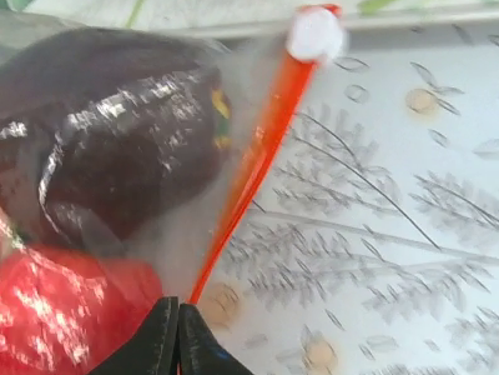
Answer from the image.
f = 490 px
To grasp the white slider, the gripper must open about 0.8 inches.
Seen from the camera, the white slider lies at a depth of 6.7 inches.
